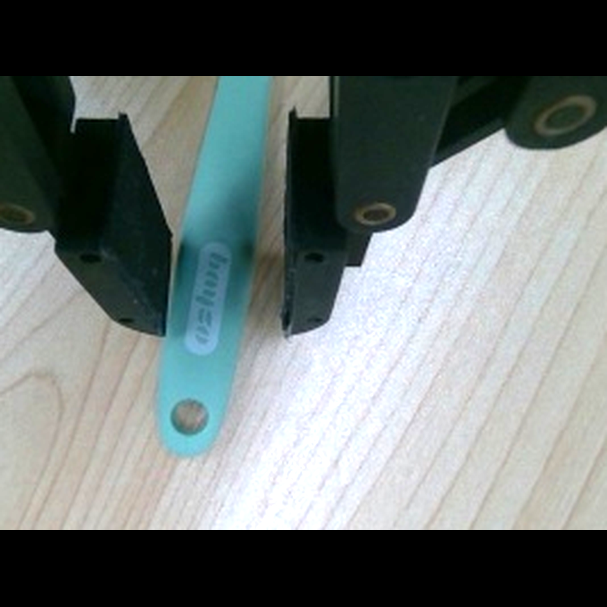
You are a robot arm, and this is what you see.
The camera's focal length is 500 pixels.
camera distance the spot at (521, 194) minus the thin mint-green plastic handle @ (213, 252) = 2.9cm
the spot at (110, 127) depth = 7.6cm
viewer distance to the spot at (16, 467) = 10.5cm
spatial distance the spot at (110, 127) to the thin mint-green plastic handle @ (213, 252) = 3.0cm
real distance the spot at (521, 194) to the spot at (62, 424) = 12.3cm
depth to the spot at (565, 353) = 12.2cm
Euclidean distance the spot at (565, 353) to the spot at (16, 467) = 13.1cm
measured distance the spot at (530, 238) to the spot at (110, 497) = 11.7cm
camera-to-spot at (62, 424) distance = 10.8cm
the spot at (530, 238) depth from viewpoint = 12.5cm
